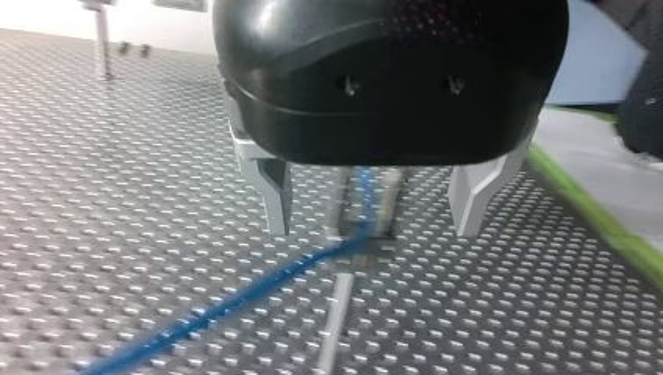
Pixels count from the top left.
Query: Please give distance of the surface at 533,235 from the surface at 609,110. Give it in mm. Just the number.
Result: 649
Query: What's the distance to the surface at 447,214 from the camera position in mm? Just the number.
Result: 474
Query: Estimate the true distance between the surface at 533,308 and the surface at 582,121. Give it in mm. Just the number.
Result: 627
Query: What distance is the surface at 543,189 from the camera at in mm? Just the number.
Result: 568
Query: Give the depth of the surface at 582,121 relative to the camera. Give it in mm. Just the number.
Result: 875
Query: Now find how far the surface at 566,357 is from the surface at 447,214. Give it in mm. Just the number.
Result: 177
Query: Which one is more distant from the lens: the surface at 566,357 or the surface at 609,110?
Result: surface at 609,110
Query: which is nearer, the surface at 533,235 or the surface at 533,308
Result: surface at 533,308
